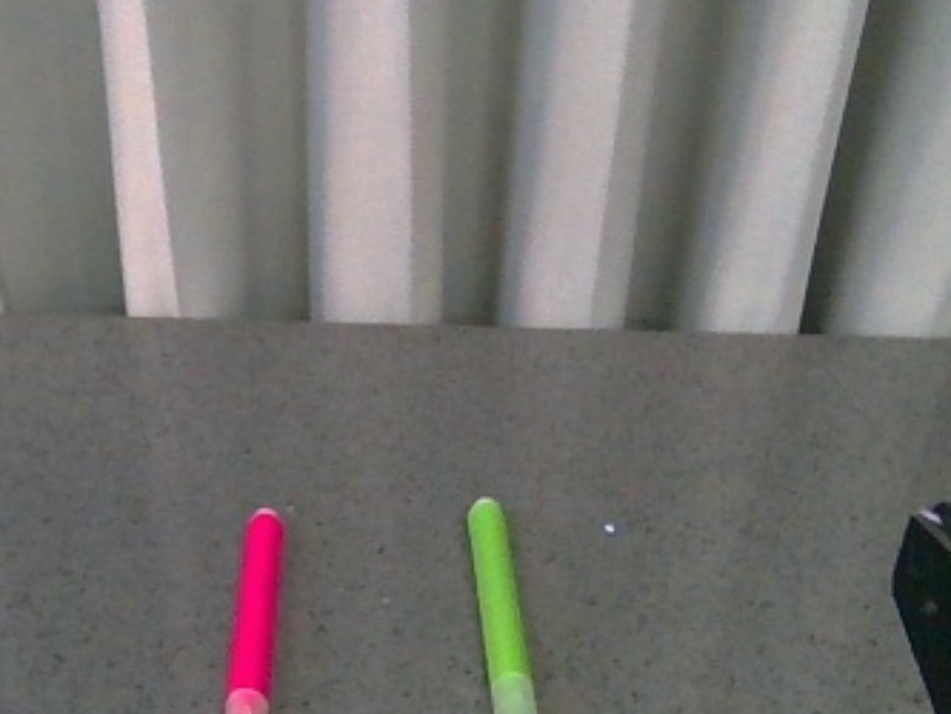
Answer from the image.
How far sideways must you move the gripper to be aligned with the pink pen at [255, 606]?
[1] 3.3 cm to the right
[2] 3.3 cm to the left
2
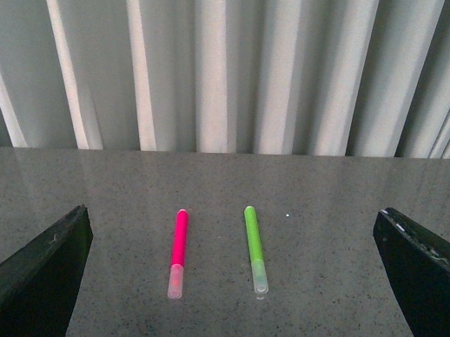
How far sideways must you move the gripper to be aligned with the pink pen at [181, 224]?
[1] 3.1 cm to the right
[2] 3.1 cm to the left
2
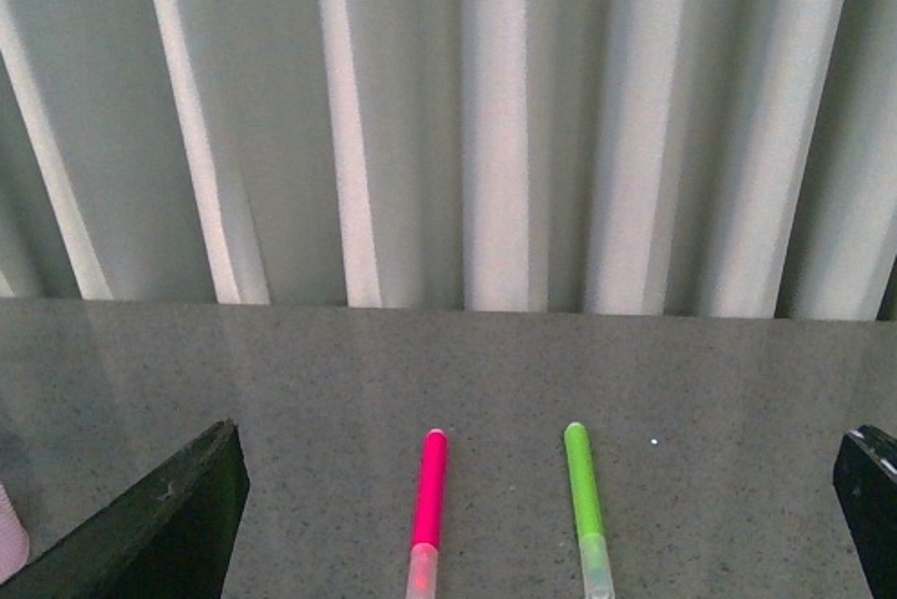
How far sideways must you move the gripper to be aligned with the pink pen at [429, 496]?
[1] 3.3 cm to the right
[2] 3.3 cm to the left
2
